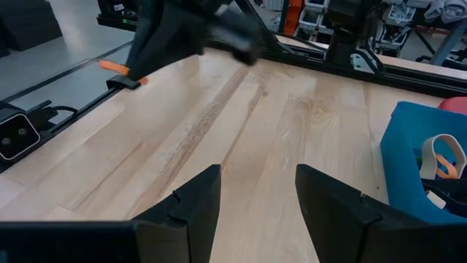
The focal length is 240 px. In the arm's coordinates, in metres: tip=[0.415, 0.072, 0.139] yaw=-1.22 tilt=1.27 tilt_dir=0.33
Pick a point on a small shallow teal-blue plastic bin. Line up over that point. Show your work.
Small shallow teal-blue plastic bin: at (419, 121)
Spot straight below the gripper: below the image
Offset right in the image ≈ 0.257 m
Offset up in the image ≈ 0.197 m
Image right, in the arm's axes = (cos(yaw), sin(yaw)) = (cos(-1.22), sin(-1.22)) = (0.344, -0.939)
Image up, in the arm's axes = (-sin(yaw), cos(yaw)) = (0.939, 0.344)
Move = offset right × image right + offset up × image up = 0.257 × (0.344, -0.939) + 0.197 × (0.939, 0.344) = (0.273, -0.174) m
New position = tip + move = (0.415, 0.072) + (0.273, -0.174) = (0.688, -0.102) m
Length of the move = √(0.273² + (-0.174)²) = 0.324 m
Lined up already (within 0.02 m)? 0.324 ≥ 0.02, so no
